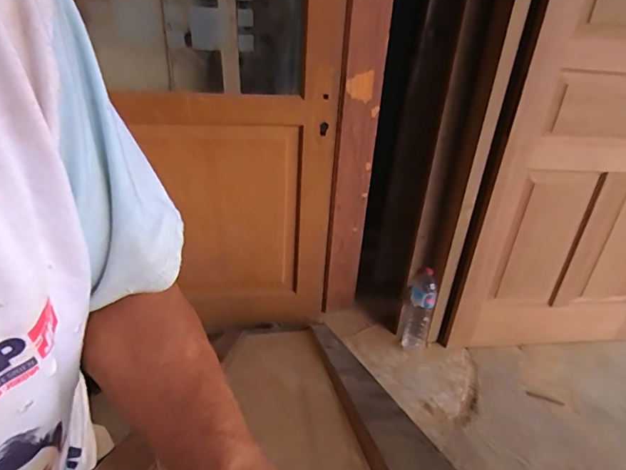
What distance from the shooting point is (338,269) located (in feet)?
5.232

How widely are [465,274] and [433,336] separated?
0.281m

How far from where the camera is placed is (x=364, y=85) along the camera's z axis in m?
1.312

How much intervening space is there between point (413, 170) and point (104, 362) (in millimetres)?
1493

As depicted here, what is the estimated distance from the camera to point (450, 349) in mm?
1671

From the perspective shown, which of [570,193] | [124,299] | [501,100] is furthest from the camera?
[570,193]

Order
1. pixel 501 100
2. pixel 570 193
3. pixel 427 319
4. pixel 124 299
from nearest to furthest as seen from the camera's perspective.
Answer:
1. pixel 124 299
2. pixel 501 100
3. pixel 570 193
4. pixel 427 319

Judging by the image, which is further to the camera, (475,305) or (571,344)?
(571,344)

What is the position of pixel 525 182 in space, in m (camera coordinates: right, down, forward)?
(0.652, -0.162, 1.369)

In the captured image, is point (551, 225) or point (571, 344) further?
point (571, 344)

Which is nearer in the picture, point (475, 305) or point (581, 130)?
point (581, 130)

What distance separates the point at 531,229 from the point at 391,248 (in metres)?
0.555

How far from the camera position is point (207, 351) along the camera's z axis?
0.317 metres

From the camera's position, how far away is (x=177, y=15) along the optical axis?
47.92 inches

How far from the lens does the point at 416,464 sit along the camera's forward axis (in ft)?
1.404

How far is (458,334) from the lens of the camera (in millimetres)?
1618

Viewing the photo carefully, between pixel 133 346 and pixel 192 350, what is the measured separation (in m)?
0.040

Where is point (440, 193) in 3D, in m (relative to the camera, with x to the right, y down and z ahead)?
(0.429, -0.138, 1.494)

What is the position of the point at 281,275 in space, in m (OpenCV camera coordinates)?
(-0.109, 0.144, 1.579)

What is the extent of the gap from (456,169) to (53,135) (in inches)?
53.34

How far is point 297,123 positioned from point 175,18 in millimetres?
426

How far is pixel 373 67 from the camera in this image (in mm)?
1304

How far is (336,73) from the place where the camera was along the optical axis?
4.234 feet
